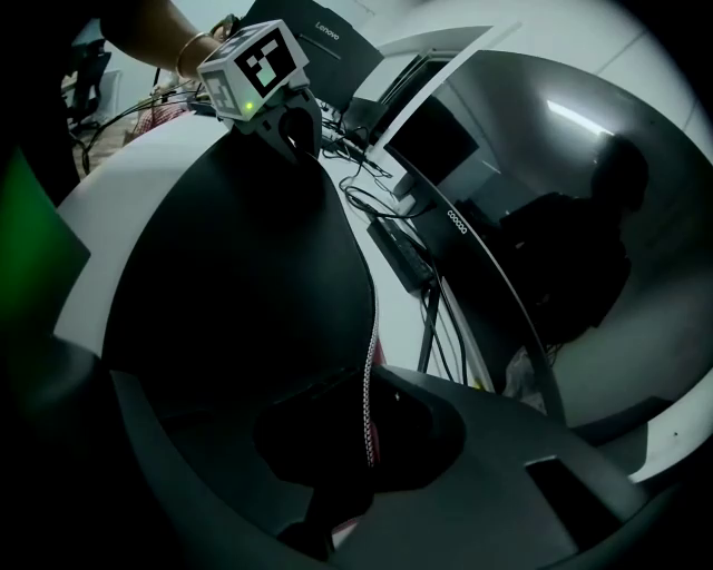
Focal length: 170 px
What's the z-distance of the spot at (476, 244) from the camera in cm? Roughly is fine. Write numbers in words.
eighteen centimetres

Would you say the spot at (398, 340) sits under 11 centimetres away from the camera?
no

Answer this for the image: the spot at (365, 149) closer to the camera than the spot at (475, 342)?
no

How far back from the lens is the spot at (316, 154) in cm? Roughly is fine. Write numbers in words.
twenty-one centimetres

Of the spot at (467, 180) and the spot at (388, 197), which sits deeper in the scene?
the spot at (388, 197)

